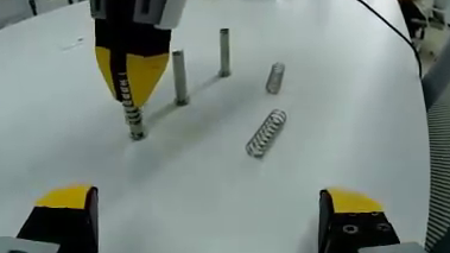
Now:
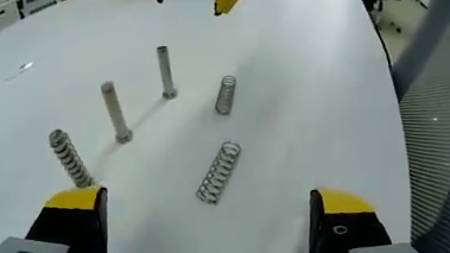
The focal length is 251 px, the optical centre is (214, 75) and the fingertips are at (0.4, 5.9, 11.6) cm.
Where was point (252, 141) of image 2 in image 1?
[296, 116]
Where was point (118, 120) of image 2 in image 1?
[180, 83]
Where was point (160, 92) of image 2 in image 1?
[217, 69]
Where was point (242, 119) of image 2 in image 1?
[289, 99]
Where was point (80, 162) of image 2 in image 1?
[141, 114]
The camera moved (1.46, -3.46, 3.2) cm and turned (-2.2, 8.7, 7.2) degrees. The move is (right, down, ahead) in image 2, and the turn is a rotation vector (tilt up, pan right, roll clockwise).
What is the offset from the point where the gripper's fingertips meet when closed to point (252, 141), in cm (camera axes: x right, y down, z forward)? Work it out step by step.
In image 1: (296, 116)
Lens distortion: small
Corrected for the turn = (296, 116) rotated by (2.2, -8.7, -7.2) degrees = (259, 97)
Parallax in y = 97 − 141 = -44 px
Pixels from centre = 97 − 75 = 22 px
Depth = (focal length × move down − pixels from centre × move ahead) / parallax = (251 × (-3.46) − 22 × 3.2) / (-44) = (-868.46 − 70.4) / (-44) = -938.86 / (-44) = 21.3 cm
Right of the camera ≈ 3.3 cm
Down from the camera ≈ 5.9 cm
From the fingertips = (right, down, depth) − fingertips = (3.3, 5.9, 21.3) − (0.4, 5.9, 11.6) = (2.9, 0.0, 9.7) cm
Is that point where the fingertips would close? no
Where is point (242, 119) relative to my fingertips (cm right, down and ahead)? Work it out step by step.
In image 1: (289, 99)
Lens distortion: small
Corrected for the turn = (289, 99) rotated by (2.2, -8.7, -7.2) degrees = (251, 82)
Parallax in y = 82 − 119 = -37 px
Pixels from centre = 82 − 75 = 7 px
Depth = (focal length × move down − pixels from centre × move ahead) / parallax = (251 × (-3.46) − 7 × 3.2) / (-37) = (-868.46 − 22.4) / (-37) = -890.86 / (-37) = 24.1 cm
Right of the camera = (x − centre x) × depth / focal length = (242 − 214) × 24.1 / 251 = 2.7 cm
Down from the camera = (y − centre y) × depth / focal length = (119 − 75) × 24.1 / 251 = 4.2 cm
From the fingertips = (right, down, depth) − fingertips = (2.7, 4.2, 24.1) − (0.4, 5.9, 11.6) = (2.3, -1.7, 12.5) cm
Is that point where the fingertips would close? no
